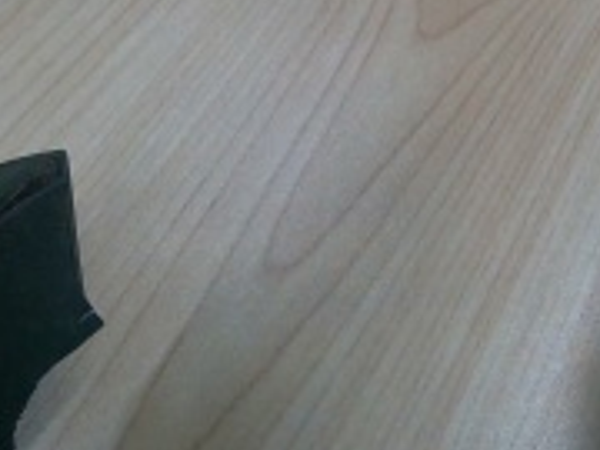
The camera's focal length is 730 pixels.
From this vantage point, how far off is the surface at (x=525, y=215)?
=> About 123 millimetres.
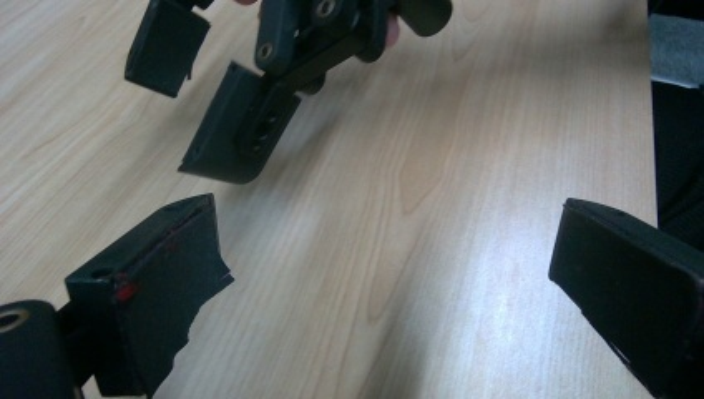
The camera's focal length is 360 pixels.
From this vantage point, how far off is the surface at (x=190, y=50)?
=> About 171 millimetres.
